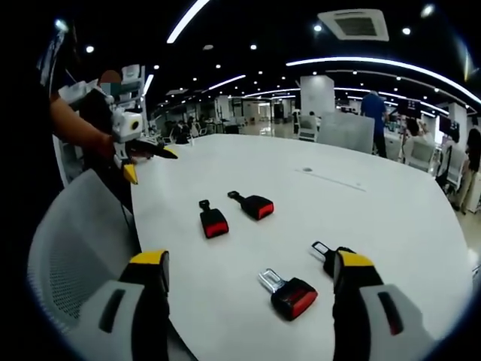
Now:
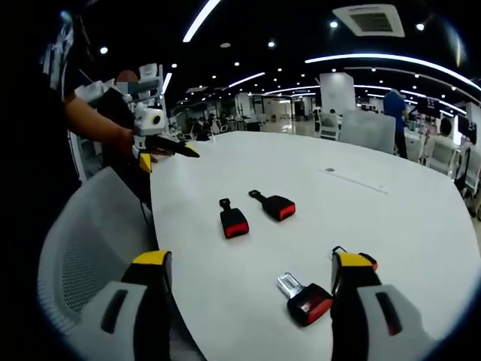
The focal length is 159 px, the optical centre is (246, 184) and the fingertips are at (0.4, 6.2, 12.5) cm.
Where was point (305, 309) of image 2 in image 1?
[289, 302]
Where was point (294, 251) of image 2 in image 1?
[274, 248]
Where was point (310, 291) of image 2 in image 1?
[292, 285]
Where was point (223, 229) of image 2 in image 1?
[203, 229]
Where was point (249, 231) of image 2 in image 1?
[229, 230]
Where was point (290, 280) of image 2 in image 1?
[272, 275]
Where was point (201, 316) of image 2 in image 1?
[187, 314]
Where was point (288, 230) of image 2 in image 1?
[267, 228]
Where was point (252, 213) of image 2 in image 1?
[232, 213]
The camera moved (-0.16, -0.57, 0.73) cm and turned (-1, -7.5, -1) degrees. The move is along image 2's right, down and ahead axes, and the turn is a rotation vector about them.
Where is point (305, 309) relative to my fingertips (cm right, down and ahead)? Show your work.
In image 1: (289, 302)
Lens distortion: too large to triangulate
Depth ≈ 12.9 cm
Right of the camera ≈ 6.6 cm
Down from the camera ≈ 14.0 cm
From the fingertips = (right, down, depth) - fingertips = (6.6, 14.0, 12.9) - (0.4, 6.2, 12.5) = (6.2, 7.8, 0.4) cm
Between the fingers? no
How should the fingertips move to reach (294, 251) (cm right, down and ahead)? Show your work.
In image 1: (274, 248)
Lens distortion: small
Without the rotation = (274, 248) rotated by (1, 7.5, 1) degrees = (295, 247)
Parallax in y = 247 - 251 = -4 px, too small to triangulate
Depth ≈ 24.8 cm
Right of the camera ≈ 8.4 cm
Down from the camera ≈ 11.5 cm
From the fingertips = (right, down, depth) - fingertips = (8.4, 11.5, 24.8) - (0.4, 6.2, 12.5) = (8.0, 5.3, 12.3) cm
Between the fingers? no
